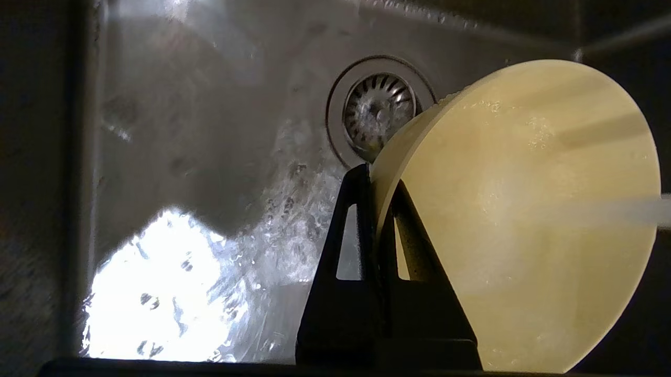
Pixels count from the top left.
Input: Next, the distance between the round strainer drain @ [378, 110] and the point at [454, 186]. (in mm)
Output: 161 mm
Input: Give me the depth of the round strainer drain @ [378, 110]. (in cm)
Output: It's 31.0 cm away.
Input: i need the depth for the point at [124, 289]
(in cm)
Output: It's about 24.8 cm away.
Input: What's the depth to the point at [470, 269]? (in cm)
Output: I'd estimate 16.8 cm.
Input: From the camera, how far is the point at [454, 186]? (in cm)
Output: The depth is 16.7 cm.
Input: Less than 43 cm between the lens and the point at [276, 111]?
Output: yes
